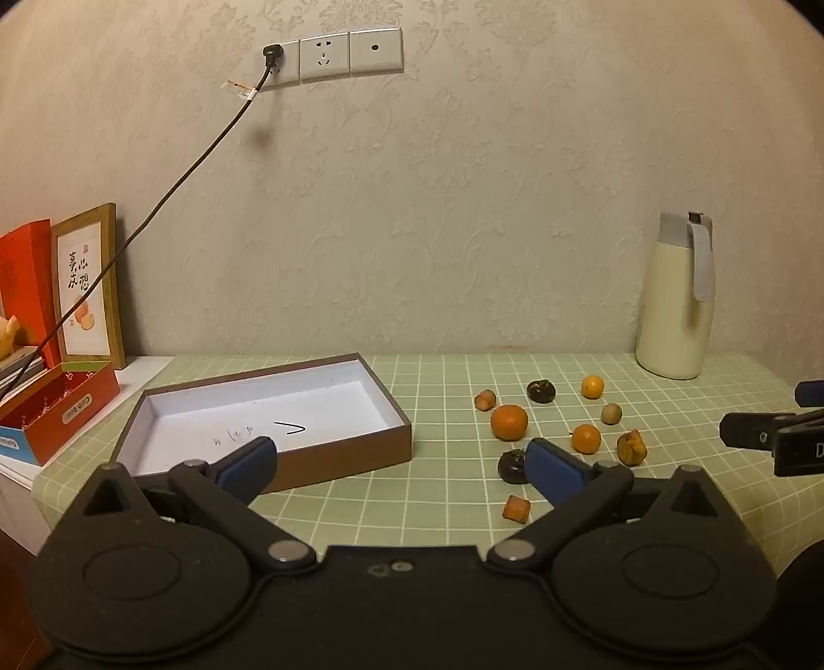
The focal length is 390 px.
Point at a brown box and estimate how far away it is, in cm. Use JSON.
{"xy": [333, 422], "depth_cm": 47.0}
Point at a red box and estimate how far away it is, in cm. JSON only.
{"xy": [75, 391], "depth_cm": 42.9}
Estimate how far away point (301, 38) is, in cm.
48.5
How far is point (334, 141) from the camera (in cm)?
56.2
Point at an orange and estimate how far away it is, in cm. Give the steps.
Position in the image: (508, 422)
Endpoints: (509, 404), (509, 440)
Size in pixels = 440 − 404 = 36 px
Real size ≈ 4.1 cm
Distance from the camera = focal length × real size / size in pixels = 390 × 4.1 / 36 = 44.4 cm
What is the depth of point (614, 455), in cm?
37.6
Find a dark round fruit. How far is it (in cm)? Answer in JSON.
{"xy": [510, 464], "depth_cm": 35.4}
